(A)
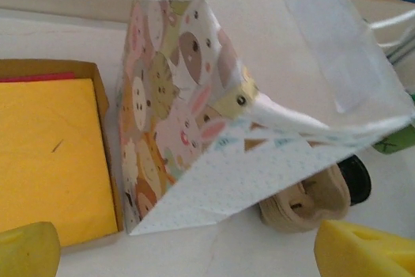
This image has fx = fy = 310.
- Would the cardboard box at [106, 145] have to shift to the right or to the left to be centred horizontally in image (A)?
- right
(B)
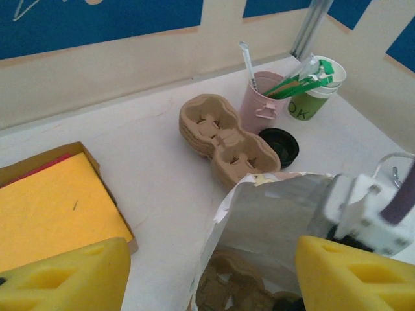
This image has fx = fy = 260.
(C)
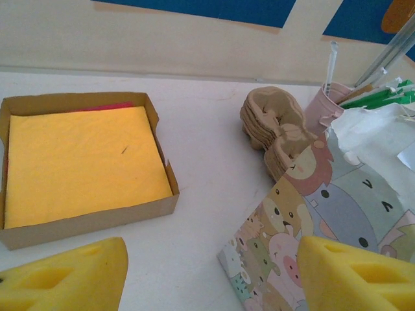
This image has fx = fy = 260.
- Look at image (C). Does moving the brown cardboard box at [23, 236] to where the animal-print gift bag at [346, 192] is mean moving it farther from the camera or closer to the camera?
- closer
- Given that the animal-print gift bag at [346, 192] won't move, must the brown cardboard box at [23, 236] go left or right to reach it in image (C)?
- right
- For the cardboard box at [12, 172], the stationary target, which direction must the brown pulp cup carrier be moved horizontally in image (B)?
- left
